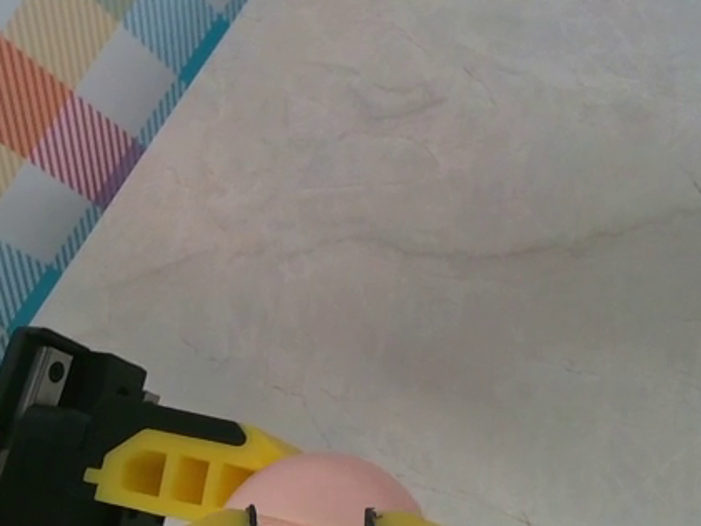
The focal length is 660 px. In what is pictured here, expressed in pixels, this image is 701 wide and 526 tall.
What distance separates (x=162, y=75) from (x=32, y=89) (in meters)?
0.15

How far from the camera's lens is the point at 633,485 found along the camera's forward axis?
30.5 centimetres

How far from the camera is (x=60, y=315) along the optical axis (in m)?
0.64

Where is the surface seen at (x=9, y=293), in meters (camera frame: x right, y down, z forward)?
(-0.378, 0.034, 0.696)

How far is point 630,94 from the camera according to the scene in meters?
0.41

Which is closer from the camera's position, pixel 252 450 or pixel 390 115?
pixel 252 450

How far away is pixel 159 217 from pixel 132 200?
61 mm

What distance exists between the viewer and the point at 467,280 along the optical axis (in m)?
0.40

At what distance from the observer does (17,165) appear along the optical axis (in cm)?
66.1

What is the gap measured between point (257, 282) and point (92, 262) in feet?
0.78

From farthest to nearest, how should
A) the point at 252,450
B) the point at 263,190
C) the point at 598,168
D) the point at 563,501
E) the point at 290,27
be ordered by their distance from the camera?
1. the point at 290,27
2. the point at 263,190
3. the point at 598,168
4. the point at 563,501
5. the point at 252,450

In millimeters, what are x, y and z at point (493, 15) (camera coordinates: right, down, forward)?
(104, -180, 497)

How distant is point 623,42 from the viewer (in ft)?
1.40

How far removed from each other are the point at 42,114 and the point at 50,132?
2.0 cm

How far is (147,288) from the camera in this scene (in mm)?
575

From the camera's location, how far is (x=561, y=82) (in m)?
0.44

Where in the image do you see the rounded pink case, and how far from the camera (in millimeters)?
(318, 486), 131 millimeters

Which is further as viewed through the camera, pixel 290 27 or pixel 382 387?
pixel 290 27
